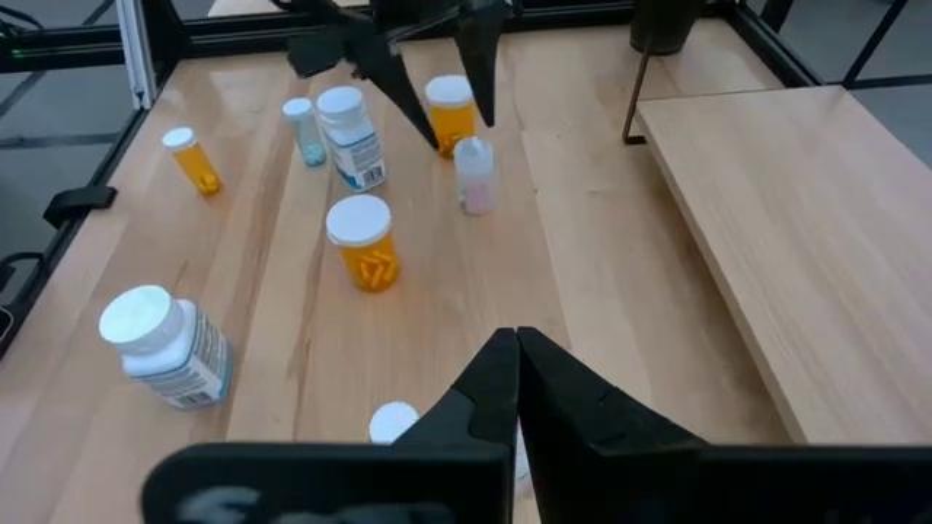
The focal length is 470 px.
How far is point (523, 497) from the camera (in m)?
0.28
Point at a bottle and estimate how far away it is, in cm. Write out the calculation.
Position in the image: (163, 335)
Opposite edges: (118, 297), (221, 400)
Size in pixels = √((221 − 118)² + (400 − 297)²) = 146 px
Real size ≈ 9.1 cm
Distance = focal length × real size / size in pixels = 470 × 9.1 / 146 = 29.3 cm
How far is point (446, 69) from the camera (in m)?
0.57
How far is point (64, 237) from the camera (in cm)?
42.3
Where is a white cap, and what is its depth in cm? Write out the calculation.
Position in the image: (360, 213)
Opposite edges: (326, 221), (389, 221)
Size in pixels = 389 − 326 = 63 px
Real size ≈ 4.4 cm
Distance = focal length × real size / size in pixels = 470 × 4.4 / 63 = 32.8 cm
